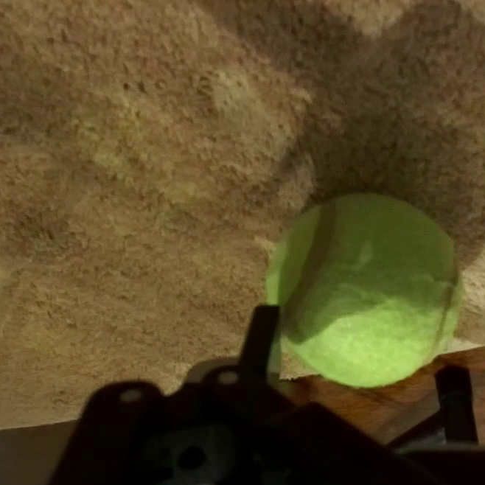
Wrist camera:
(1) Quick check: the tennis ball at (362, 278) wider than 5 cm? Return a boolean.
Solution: true
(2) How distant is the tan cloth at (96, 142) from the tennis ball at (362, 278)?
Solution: Close to 102 mm.
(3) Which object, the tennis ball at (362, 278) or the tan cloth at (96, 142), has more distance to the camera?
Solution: That's the tan cloth.
